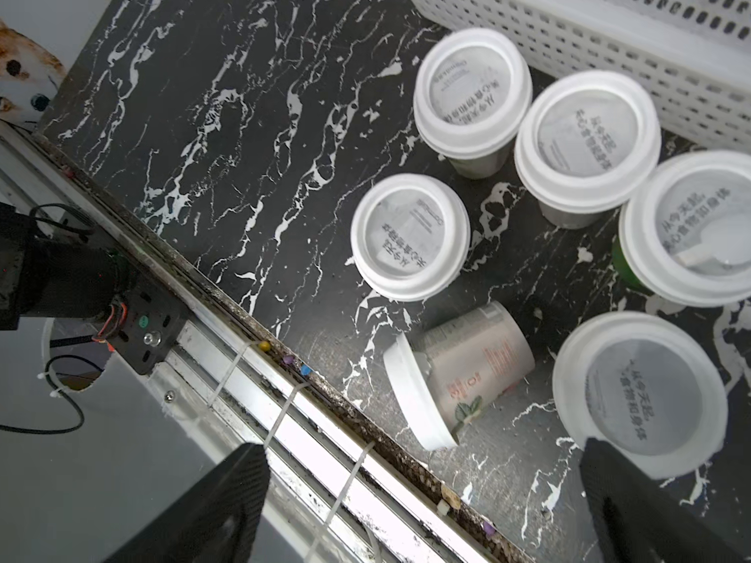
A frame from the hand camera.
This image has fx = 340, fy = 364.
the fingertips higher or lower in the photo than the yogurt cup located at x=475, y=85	lower
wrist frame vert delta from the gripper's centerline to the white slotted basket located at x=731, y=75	9.2 centimetres up
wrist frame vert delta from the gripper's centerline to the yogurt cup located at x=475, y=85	8.9 centimetres up
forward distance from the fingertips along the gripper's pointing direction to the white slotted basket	9.8 centimetres
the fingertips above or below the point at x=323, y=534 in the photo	above
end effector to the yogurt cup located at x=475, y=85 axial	16.7 centimetres
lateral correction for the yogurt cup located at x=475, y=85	2.9 centimetres to the right
